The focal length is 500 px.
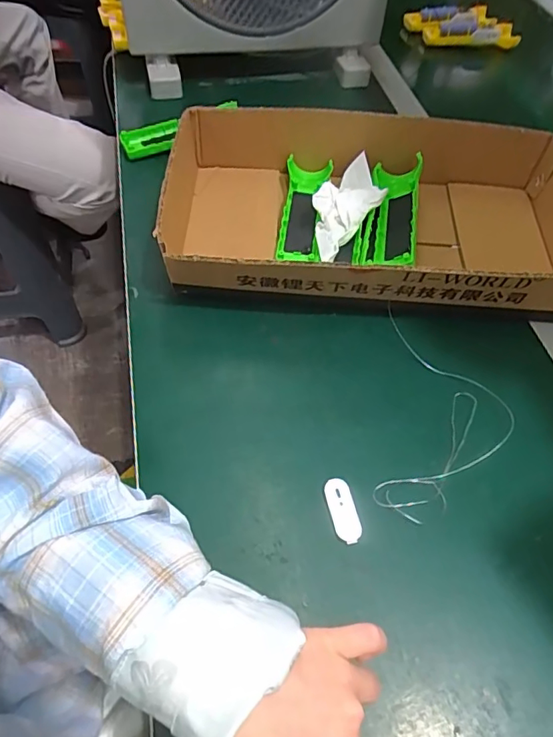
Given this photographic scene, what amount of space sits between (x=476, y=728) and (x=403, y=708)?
4.7cm

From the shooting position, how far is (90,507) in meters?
0.26

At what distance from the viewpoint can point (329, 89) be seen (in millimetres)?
767

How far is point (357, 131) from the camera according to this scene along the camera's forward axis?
1.880 ft

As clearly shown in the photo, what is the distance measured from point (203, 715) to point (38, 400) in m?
0.19

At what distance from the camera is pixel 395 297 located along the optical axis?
485 mm

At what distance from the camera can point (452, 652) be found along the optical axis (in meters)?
0.34

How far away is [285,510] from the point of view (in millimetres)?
395

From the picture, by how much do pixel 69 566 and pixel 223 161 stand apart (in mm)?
498

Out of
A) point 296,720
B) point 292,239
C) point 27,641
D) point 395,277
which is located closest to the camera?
point 296,720

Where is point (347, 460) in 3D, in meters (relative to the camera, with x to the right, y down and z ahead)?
(0.059, 0.077, 0.420)

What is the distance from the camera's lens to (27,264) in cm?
111.2

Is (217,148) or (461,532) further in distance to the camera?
(217,148)

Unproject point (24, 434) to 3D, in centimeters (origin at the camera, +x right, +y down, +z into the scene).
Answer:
(-13.8, 3.6, 27.6)

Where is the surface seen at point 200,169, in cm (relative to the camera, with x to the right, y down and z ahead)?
(-9.1, -24.0, 60.8)

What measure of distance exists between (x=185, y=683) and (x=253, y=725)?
0.120 ft

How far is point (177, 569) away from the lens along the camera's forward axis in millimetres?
255

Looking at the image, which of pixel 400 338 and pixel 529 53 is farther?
pixel 529 53

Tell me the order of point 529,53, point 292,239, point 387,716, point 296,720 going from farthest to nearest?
1. point 529,53
2. point 292,239
3. point 387,716
4. point 296,720

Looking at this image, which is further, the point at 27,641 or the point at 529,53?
the point at 529,53

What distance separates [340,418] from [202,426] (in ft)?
0.39

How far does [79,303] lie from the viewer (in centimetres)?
141.4

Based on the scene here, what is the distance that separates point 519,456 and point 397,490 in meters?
0.12
